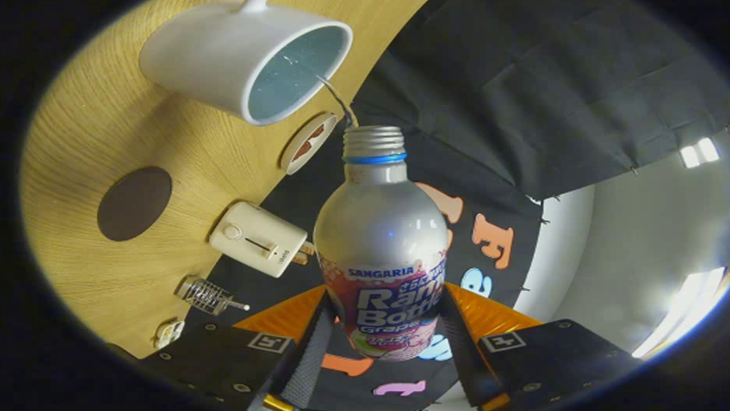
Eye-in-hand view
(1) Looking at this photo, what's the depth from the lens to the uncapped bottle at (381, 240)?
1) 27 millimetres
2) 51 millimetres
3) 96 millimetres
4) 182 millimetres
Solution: 3) 96 millimetres
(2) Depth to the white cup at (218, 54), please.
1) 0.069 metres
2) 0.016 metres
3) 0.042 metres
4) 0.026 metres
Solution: 1) 0.069 metres
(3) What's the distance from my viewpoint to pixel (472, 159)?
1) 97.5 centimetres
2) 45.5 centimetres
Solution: 1) 97.5 centimetres
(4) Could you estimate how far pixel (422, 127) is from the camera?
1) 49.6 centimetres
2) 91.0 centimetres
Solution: 2) 91.0 centimetres
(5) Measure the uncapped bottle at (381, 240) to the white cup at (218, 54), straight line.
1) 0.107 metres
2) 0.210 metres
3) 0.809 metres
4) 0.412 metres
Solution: 1) 0.107 metres
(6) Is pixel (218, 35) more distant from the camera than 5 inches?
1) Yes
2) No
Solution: 2) No
